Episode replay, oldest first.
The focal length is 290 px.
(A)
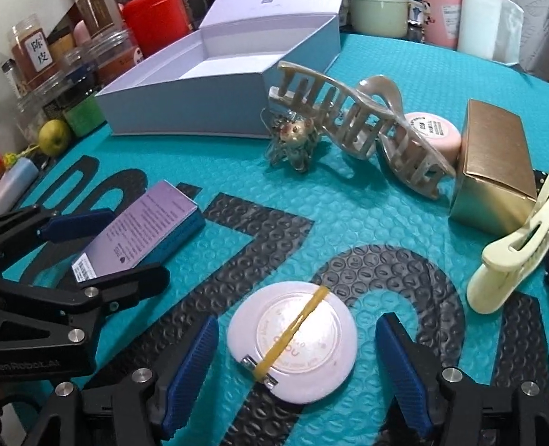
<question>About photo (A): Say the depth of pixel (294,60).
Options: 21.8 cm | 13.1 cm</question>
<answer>21.8 cm</answer>
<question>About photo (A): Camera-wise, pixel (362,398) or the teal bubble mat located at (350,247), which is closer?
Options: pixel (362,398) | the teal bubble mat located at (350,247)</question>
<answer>pixel (362,398)</answer>
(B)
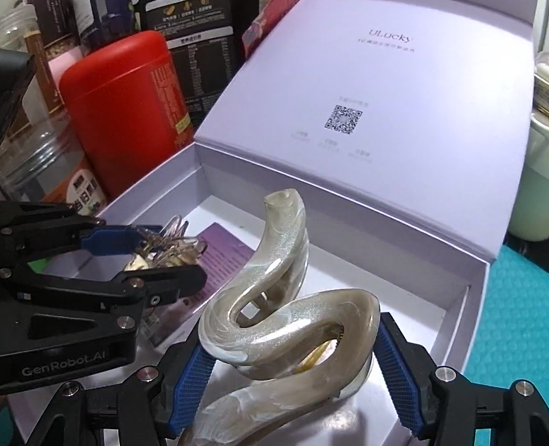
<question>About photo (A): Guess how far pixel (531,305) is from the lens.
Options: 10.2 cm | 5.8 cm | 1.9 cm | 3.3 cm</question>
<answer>10.2 cm</answer>
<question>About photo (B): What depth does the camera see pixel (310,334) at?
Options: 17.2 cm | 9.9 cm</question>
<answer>9.9 cm</answer>
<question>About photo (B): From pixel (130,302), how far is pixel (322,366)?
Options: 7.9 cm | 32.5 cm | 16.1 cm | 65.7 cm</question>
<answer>7.9 cm</answer>
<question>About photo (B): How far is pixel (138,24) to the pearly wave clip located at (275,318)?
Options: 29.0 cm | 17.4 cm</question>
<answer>29.0 cm</answer>
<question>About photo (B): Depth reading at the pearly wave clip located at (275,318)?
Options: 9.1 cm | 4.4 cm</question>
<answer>9.1 cm</answer>
